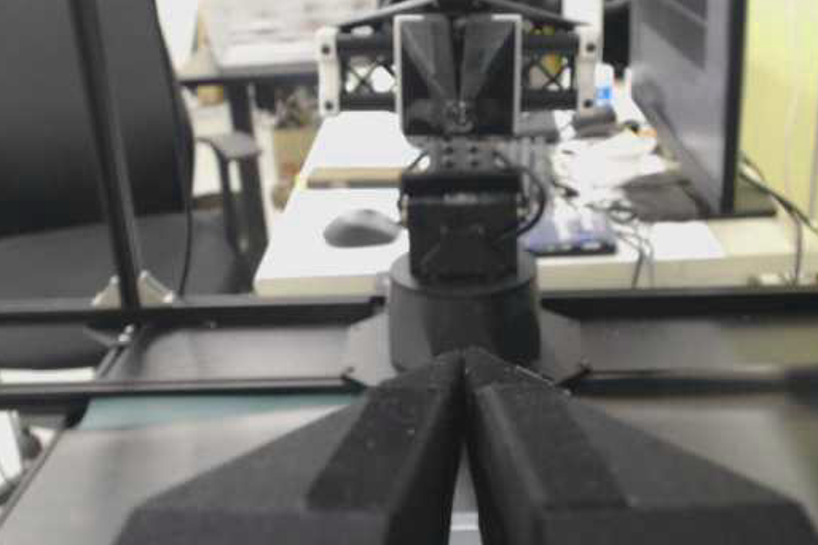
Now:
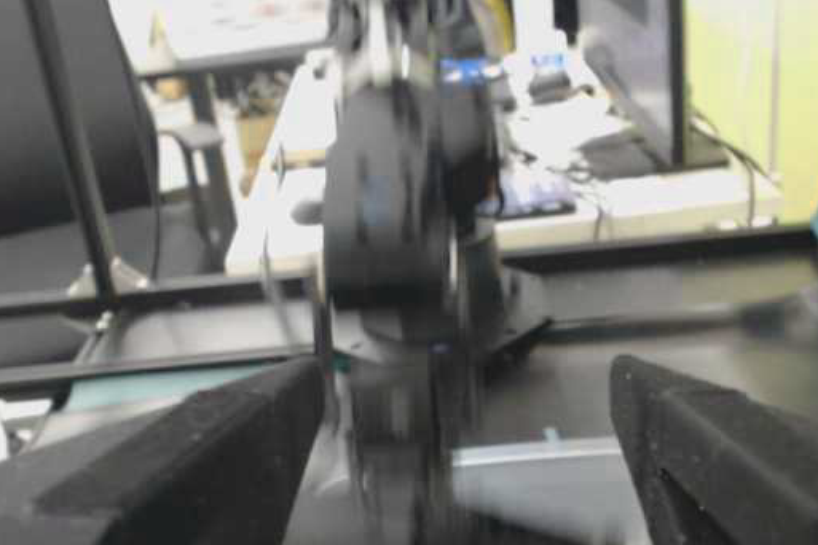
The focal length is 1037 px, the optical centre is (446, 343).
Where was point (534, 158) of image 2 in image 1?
[575, 194]
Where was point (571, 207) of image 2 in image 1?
[611, 248]
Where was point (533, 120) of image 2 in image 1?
[575, 154]
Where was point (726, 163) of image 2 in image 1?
[774, 213]
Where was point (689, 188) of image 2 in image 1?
[735, 237]
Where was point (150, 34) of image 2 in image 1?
[194, 39]
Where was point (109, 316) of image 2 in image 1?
[131, 330]
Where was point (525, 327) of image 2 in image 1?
[562, 375]
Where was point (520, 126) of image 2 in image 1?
[562, 160]
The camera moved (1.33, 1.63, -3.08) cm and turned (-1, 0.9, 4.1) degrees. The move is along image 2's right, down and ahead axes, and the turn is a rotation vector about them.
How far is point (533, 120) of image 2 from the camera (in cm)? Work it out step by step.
Match in image 1: (575, 154)
Lens distortion: small
With the camera's turn undone = (575, 154) rotated by (1, -0.9, -4.1) degrees = (544, 127)
Shift in x = 544 - 533 = 11 px
Pixels from centre = 544 - 446 = 98 px
Depth = (focal length * move right - pixels from centre * move ahead) / shift = (1037 * 1.33 - 98 * (-3.08)) / 11 = (1379.21 - (-301.84)) / 11 = 1681.05 / 11 = 152.8 cm
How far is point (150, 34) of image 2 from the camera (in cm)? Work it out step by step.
Match in image 1: (194, 39)
Lens distortion: small
With the camera's turn undone = (194, 39) rotated by (1, -0.9, -4.1) degrees = (153, 38)
Shift in y = 38 - 34 = 4 px, too small to triangulate
Depth by eye ≈ 218.7 cm
